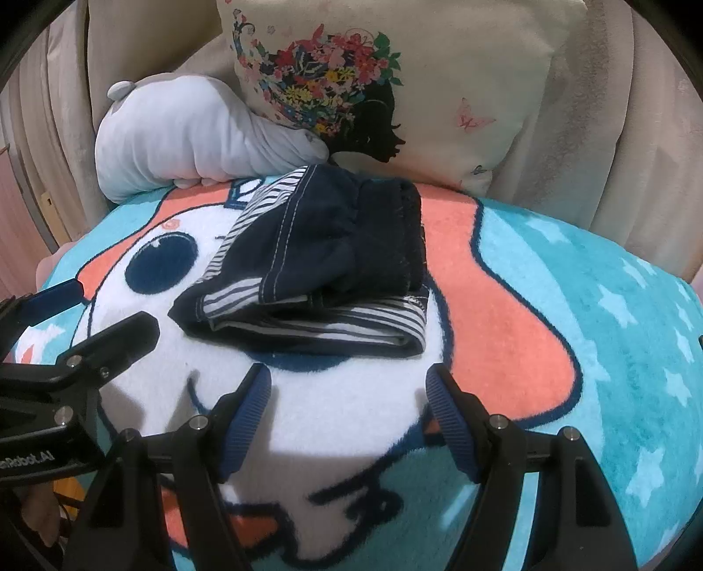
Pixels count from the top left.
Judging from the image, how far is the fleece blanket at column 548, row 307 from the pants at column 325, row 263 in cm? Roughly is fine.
18 cm
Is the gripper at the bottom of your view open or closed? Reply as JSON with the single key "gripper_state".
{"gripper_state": "open"}
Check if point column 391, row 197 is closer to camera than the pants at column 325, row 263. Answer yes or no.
No
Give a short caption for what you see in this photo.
Folded dark cloth on a cartoon blanket
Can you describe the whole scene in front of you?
A folded dark cloth with striped parts lies on a soft, colourful blanket printed with a big cartoon character and stars. Behind it are a cream pillow with a floral design and a plump white cushion, with pale curtain-like fabric at the back. Black gripper jaws reach in from the bottom, and more black robot hardware is visible on the left.
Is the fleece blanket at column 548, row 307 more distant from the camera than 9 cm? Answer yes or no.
Yes
